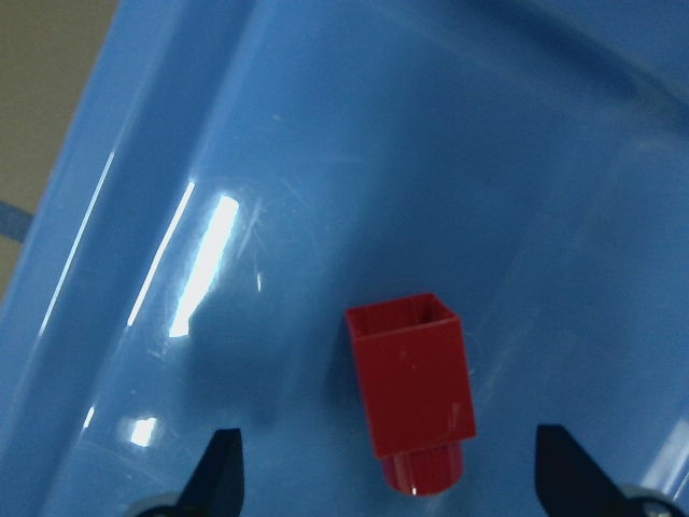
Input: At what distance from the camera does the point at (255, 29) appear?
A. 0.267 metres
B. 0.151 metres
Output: B.
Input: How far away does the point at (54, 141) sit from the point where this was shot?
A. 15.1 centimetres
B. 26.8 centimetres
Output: A.
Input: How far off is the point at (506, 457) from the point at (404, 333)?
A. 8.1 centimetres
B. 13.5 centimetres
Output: A.
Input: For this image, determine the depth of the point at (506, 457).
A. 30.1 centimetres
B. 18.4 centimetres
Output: B.
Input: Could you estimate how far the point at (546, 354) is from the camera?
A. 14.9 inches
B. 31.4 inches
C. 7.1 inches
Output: C.
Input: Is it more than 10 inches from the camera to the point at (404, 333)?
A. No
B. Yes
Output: A.
